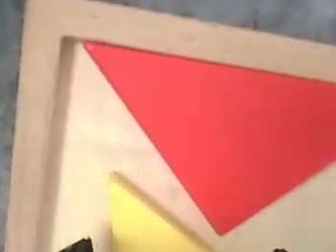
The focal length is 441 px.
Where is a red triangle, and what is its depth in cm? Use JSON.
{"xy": [246, 136], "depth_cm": 13.0}
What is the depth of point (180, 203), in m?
0.138
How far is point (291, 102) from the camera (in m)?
0.127
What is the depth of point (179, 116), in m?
0.126
